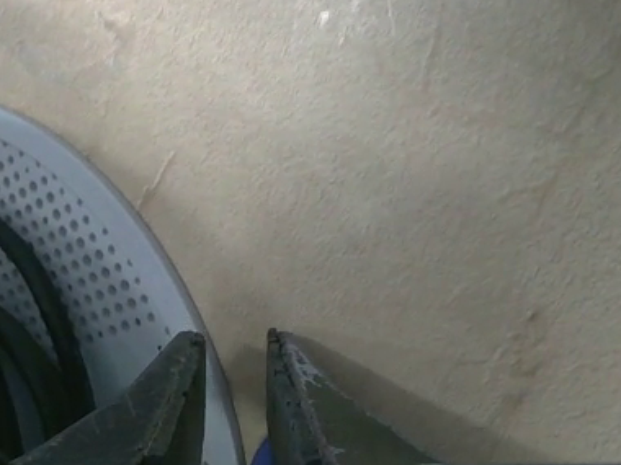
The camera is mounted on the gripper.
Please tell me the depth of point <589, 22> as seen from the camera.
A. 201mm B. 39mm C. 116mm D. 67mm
C

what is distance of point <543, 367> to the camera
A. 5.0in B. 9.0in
A

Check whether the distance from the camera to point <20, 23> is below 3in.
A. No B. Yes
A

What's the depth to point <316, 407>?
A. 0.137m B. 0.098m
B

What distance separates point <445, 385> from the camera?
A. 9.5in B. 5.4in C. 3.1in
B

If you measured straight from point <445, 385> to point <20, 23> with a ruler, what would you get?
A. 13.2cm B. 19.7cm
A

